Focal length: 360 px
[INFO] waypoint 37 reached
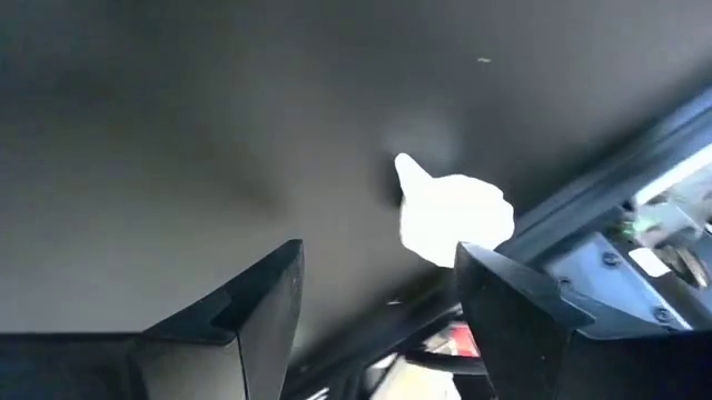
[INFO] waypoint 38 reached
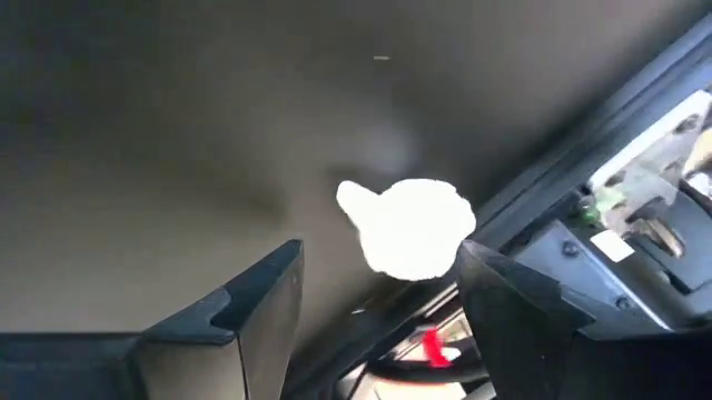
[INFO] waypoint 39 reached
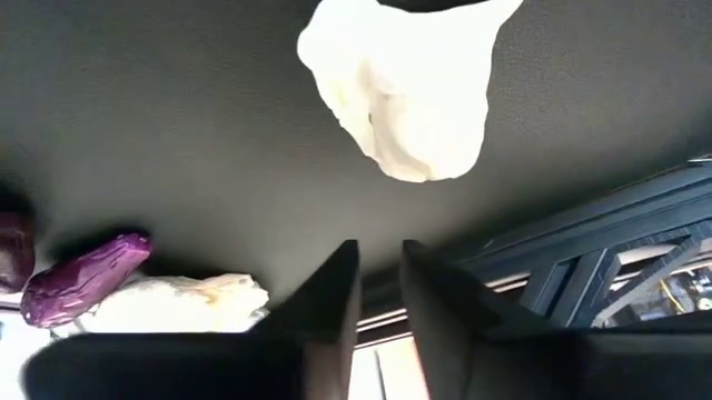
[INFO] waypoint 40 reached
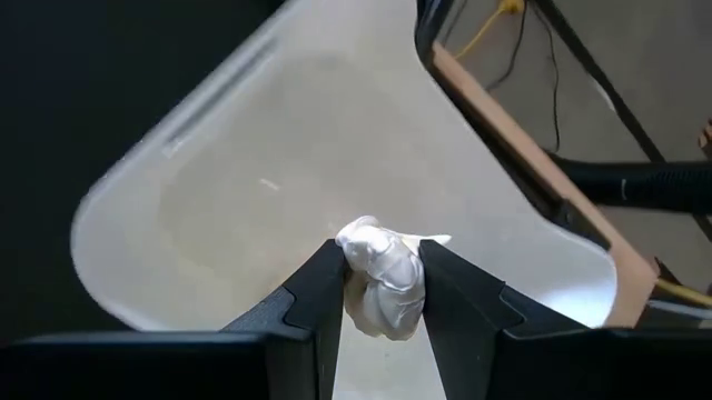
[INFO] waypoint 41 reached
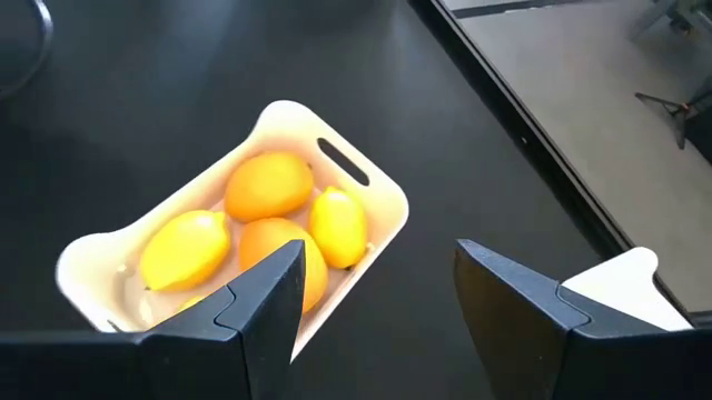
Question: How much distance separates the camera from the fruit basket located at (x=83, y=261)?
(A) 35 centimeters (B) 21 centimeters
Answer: (B)

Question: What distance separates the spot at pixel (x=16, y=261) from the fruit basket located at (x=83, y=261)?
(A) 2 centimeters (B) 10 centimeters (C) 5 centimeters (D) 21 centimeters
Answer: (B)

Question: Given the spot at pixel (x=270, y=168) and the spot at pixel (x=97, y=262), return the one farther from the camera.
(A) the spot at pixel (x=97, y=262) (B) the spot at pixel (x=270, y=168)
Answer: (B)

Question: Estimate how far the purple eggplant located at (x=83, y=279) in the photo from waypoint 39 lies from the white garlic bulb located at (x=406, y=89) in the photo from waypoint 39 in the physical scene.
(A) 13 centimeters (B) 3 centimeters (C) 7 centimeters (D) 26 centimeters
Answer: (A)

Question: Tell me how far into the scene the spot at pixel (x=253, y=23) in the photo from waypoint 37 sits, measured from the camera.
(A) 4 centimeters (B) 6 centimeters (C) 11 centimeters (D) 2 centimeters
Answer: (B)

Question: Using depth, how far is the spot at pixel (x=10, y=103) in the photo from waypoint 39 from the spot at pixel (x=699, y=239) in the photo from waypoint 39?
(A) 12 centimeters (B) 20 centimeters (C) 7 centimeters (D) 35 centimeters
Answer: (B)

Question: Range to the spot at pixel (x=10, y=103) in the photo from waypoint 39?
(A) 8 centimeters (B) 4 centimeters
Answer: (A)

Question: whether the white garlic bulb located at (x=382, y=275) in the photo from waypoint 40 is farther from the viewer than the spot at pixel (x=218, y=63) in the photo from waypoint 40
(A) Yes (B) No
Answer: (B)

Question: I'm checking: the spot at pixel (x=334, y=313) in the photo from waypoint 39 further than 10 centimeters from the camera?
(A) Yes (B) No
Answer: (B)

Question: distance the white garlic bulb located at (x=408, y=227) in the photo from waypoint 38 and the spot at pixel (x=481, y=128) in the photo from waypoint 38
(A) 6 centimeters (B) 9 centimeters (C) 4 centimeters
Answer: (C)

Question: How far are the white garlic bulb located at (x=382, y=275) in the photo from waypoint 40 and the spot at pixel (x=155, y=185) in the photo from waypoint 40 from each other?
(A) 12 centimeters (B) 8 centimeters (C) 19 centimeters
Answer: (A)

